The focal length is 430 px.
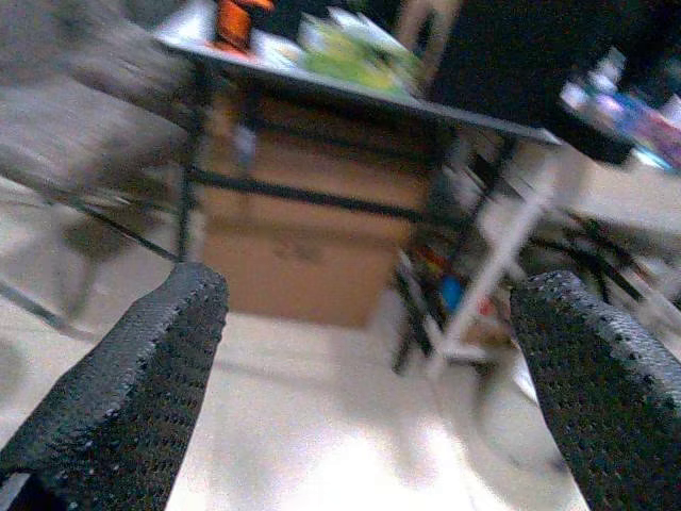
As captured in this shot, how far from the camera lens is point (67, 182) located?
794 millimetres

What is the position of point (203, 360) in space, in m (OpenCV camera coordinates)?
(-0.026, 0.022, 0.085)

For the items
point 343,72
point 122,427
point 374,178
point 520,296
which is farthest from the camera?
point 374,178

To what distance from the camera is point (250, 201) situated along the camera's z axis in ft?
3.014

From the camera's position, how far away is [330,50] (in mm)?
659

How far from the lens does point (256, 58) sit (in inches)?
24.82

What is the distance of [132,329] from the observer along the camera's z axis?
6.7cm

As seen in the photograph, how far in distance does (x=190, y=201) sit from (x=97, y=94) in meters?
0.464

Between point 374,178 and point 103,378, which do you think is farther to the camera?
point 374,178

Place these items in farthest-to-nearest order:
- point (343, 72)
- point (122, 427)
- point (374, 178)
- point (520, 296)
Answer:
point (374, 178)
point (343, 72)
point (520, 296)
point (122, 427)

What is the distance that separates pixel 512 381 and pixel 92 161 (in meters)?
0.985

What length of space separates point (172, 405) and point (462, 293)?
112.8 cm

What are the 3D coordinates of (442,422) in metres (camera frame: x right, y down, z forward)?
(0.250, 0.406, 1.023)

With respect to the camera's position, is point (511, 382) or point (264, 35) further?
point (511, 382)

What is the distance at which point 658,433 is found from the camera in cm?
6.1

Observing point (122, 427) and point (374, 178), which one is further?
point (374, 178)

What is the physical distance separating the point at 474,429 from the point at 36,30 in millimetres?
1379

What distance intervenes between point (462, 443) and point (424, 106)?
757mm

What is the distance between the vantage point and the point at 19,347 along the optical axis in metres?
0.911

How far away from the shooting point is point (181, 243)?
2.726 ft

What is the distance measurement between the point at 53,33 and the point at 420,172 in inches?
36.42

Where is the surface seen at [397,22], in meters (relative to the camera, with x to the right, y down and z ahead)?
(0.119, -0.441, 0.843)

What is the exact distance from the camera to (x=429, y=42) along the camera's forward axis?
2.325 ft
